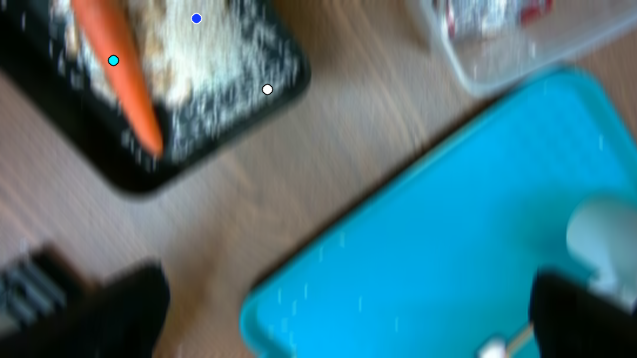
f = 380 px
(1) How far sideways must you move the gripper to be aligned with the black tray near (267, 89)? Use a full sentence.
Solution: Centering the tool tip on the black tray near (267, 89) calls for a sideways translation of 70 mm left.
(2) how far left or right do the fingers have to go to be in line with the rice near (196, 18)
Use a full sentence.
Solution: The side-to-side move that centers the gripper on the rice near (196, 18) is 119 mm left.
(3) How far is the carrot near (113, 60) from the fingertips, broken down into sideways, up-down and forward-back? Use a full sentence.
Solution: My fingers reach the carrot near (113, 60) once I move 173 mm left, 9 mm up and 205 mm forward.
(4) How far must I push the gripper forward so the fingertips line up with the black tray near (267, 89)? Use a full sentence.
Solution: Depth-wise, along the approach, the black tray near (267, 89) lies in front of the fingers by 240 mm.
